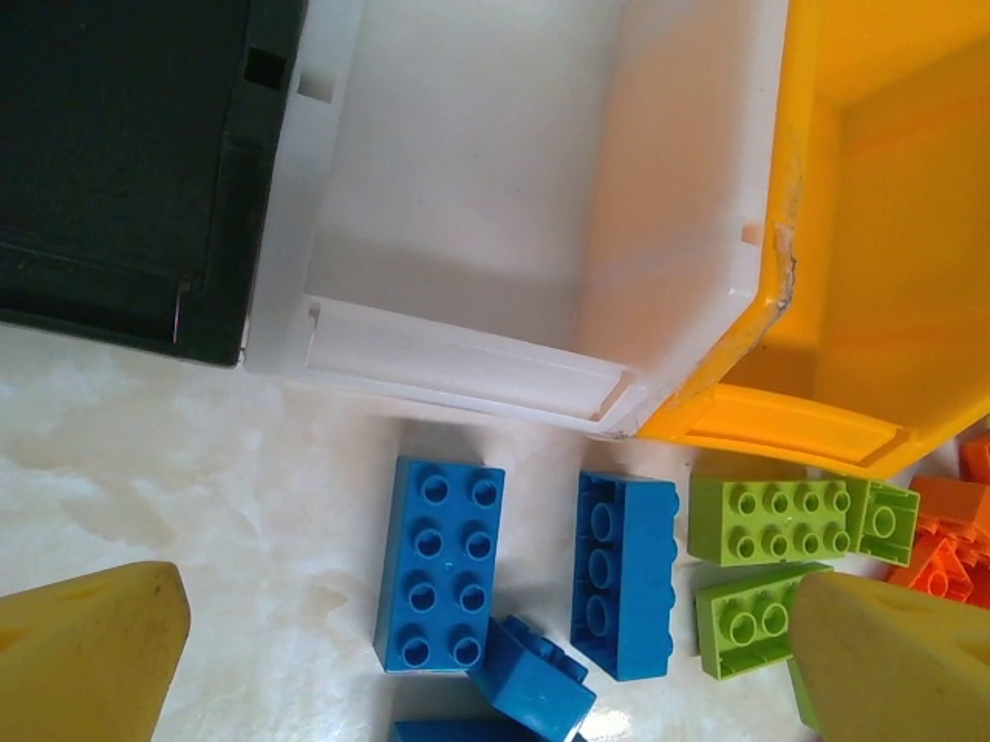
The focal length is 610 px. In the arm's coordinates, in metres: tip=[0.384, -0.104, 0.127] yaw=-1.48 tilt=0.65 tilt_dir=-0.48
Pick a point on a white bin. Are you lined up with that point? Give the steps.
White bin: at (509, 187)
Spot straight below the gripper: (357, 506)
Gap right in the image ≈ 0.050 m
Gap up in the image ≈ 0.112 m
Image right, in the arm's axes = (cos(yaw), sin(yaw)) = (cos(-1.48), sin(-1.48)) = (0.091, -0.996)
Image up, in the arm's axes = (-sin(yaw), cos(yaw)) = (0.996, 0.091)
Move = gap right × image right + gap up × image up = 0.050 × (0.091, -0.996) + 0.112 × (0.996, 0.091) = (0.116, -0.040) m
New position = tip + move = (0.384, -0.104) + (0.116, -0.040) = (0.500, -0.144) m
Length of the move = √(0.116² + (-0.040)²) = 0.123 m
Lined up (within 0.02 m)? 0.123 ≥ 0.02, so no
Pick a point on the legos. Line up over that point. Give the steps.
Legos: at (441, 563)
Spot straight below the gripper: (357, 506)
Gap right in the image ≈ 0.023 m
Gap up in the image ≈ -0.016 m
Image right, in the arm's axes = (cos(yaw), sin(yaw)) = (cos(-1.48), sin(-1.48)) = (0.091, -0.996)
Image up, in the arm's axes = (-sin(yaw), cos(yaw)) = (0.996, 0.091)
Move = gap right × image right + gap up × image up = 0.023 × (0.091, -0.996) + (-0.016) × (0.996, 0.091) = (-0.014, -0.024) m
New position = tip + move = (0.384, -0.104) + (-0.014, -0.024) = (0.370, -0.128) m
Length of the move = √((-0.014)² + (-0.024)²) = 0.028 m
Already lined up (within 0.02 m)? 0.028 ≥ 0.02, so no
